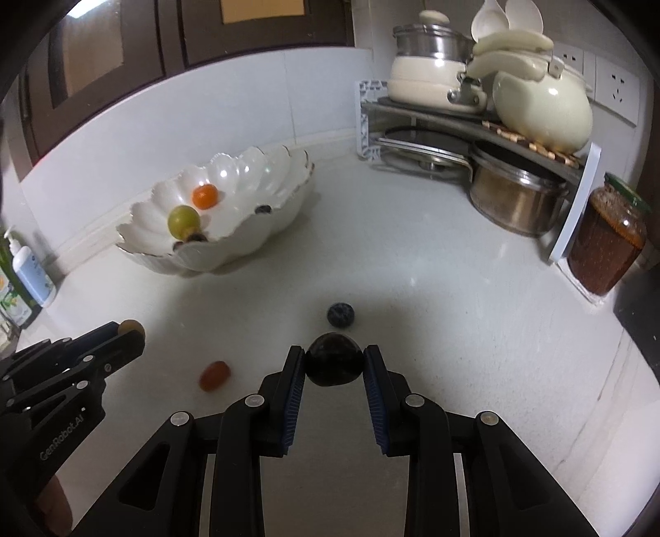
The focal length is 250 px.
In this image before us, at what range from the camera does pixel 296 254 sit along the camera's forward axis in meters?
0.283

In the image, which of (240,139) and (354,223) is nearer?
(354,223)

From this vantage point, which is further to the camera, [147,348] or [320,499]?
[147,348]

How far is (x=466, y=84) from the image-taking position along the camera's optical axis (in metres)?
0.243

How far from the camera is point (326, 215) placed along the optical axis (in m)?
0.336

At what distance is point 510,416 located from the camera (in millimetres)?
141

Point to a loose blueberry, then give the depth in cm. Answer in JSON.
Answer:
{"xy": [341, 314], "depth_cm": 20.6}

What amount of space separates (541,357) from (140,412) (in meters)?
0.367

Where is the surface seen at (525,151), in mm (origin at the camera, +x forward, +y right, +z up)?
(198, 218, 151)

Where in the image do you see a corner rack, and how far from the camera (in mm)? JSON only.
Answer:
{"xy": [474, 123], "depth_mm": 259}

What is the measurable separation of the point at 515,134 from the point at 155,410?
49.1 cm

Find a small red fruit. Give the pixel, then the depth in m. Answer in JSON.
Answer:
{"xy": [214, 375], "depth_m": 0.174}

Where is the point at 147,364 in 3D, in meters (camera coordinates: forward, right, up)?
(0.191, -0.182, -0.078)

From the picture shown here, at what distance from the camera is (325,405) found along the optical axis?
167 mm

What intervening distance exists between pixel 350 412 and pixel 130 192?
50.4cm

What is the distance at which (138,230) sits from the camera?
11.16 inches

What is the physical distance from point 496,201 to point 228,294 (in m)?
0.357

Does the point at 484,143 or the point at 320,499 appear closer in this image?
the point at 320,499

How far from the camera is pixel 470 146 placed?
296mm

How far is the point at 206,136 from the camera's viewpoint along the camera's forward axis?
1.173 feet

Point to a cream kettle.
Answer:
[540, 108]

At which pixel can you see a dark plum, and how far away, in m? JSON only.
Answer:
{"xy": [333, 359], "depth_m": 0.112}
